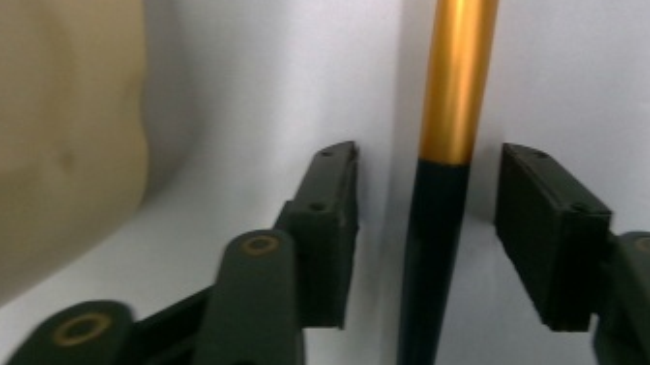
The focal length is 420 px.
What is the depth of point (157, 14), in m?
0.100
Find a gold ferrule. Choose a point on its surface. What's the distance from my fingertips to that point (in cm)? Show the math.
Where the fingertips would meet: pixel (425, 197), depth ≈ 11.2 cm
Gold ferrule: pixel (457, 89), depth ≈ 9.1 cm
Ahead = object depth − fingertip depth = 9.1 − 11.2 = -2.1 cm
Right of the fingertips ≈ 0.5 cm
Down from the fingertips ≈ -2.5 cm
Total distance = √(ahead² + right² + down²) = √((-2.1)² + 0.5² + (-2.5)²) = 3.3 cm
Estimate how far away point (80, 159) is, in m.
0.072
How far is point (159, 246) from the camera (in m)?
0.113
